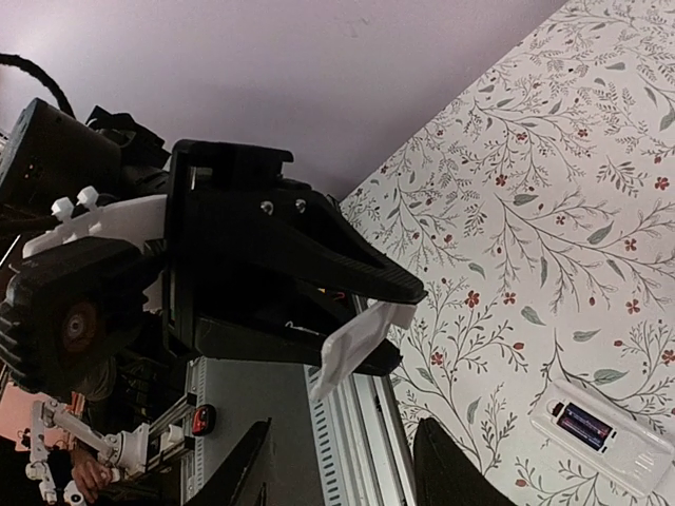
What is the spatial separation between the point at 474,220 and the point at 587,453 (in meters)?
0.302

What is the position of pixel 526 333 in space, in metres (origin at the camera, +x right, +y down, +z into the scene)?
(0.184, 0.080, 0.315)

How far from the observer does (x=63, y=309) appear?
75 millimetres

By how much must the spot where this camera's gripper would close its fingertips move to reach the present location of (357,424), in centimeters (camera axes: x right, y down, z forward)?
(2.1, 16.1, 31.7)

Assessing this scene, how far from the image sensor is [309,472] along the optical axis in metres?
0.418

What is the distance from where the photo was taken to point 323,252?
121 mm

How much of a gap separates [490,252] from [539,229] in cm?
6.4

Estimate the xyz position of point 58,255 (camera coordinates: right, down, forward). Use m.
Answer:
(-0.078, 0.001, 0.079)

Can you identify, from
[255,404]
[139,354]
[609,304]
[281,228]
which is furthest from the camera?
[139,354]

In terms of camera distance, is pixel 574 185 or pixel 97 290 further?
pixel 574 185

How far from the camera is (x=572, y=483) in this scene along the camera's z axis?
211 mm

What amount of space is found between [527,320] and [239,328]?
0.296 meters

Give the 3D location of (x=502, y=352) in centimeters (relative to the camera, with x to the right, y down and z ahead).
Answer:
(16.3, 10.1, 32.6)

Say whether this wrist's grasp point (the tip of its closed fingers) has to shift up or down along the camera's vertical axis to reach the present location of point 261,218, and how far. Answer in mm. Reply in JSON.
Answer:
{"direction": "up", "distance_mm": 64}

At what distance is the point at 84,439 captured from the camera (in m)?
0.708

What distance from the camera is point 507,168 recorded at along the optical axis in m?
0.428

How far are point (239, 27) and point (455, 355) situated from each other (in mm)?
578

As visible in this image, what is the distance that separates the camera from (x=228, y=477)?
63mm

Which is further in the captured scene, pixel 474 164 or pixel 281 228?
pixel 474 164

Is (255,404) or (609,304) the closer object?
(609,304)

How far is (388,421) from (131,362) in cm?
339.6

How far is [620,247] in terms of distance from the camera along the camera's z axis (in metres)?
0.274

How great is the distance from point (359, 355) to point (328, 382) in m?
0.014

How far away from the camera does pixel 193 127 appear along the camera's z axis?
0.599 metres

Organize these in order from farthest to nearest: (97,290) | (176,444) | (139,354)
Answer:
(139,354), (176,444), (97,290)

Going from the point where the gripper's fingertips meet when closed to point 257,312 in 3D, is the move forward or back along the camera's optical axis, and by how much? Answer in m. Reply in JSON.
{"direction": "forward", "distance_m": 0.060}

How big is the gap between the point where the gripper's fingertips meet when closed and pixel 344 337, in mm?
31
